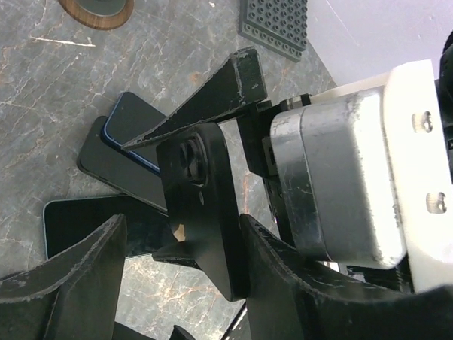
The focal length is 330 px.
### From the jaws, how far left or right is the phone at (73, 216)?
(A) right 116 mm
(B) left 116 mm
B

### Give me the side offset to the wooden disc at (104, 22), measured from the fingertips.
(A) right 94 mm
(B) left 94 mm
B

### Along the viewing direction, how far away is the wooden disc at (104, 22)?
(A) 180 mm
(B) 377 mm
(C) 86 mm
B

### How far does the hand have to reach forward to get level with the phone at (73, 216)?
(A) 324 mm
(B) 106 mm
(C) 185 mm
B

